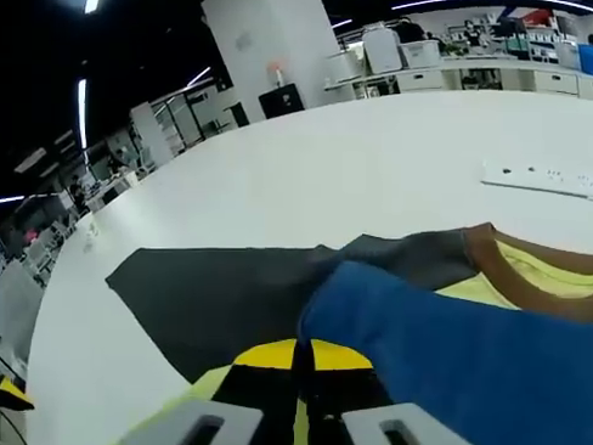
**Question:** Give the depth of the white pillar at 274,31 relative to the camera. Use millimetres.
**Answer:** About 1907 millimetres from the camera.

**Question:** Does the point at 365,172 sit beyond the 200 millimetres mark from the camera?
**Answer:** Yes.

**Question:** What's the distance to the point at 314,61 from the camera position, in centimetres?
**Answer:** It's 212.8 centimetres away.

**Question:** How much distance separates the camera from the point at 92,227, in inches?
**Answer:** It's about 22.5 inches away.

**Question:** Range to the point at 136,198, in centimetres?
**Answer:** Somewhere near 77.7 centimetres.

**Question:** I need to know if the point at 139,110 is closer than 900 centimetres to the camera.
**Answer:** Yes.

